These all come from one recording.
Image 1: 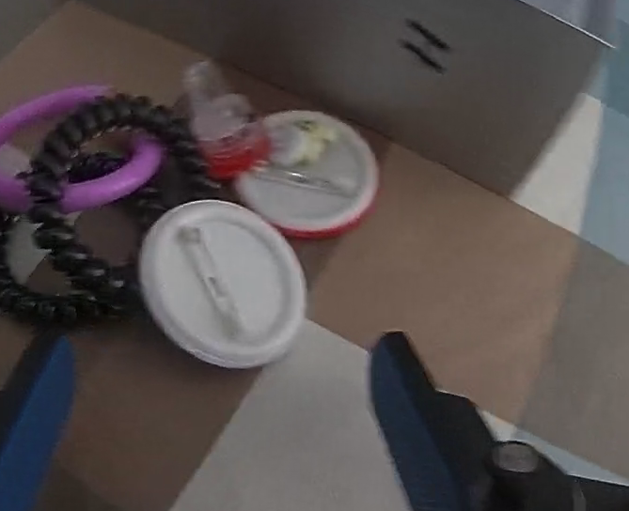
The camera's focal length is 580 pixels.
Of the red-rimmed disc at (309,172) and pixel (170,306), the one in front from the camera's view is pixel (170,306).
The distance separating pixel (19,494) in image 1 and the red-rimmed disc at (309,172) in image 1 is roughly 4.3 inches.
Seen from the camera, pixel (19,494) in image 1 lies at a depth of 3.0 inches.
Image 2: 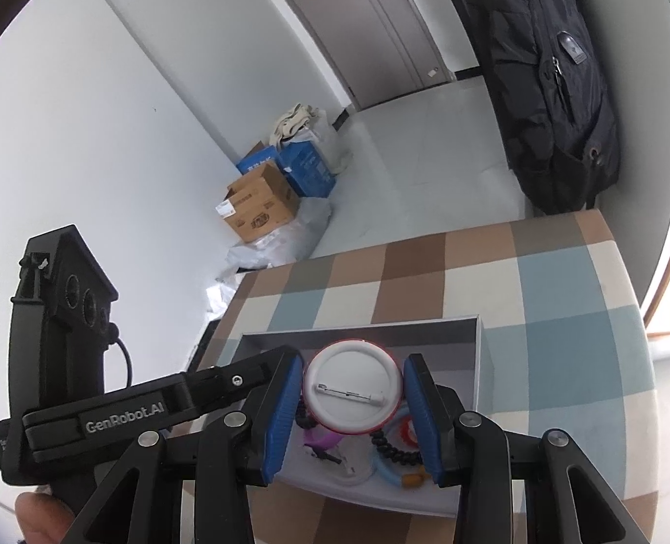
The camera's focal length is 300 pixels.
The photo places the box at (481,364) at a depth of 4.8 inches.
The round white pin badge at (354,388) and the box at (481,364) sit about 2.4 inches from each other.
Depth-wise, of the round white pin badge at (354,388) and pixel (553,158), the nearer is the round white pin badge at (354,388).
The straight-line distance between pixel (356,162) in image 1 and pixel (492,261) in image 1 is 1.9 inches.
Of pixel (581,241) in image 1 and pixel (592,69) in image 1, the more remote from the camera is pixel (581,241) in image 1.
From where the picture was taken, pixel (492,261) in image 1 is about 6.2 inches away.
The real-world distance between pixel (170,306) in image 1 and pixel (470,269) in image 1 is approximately 3.2 inches.
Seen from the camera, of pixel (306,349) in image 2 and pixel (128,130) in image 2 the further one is pixel (128,130) in image 2.
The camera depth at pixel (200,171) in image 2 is 45.3 inches.
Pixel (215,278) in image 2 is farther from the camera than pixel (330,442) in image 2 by 39.2 inches.
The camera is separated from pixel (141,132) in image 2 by 36.0 inches.
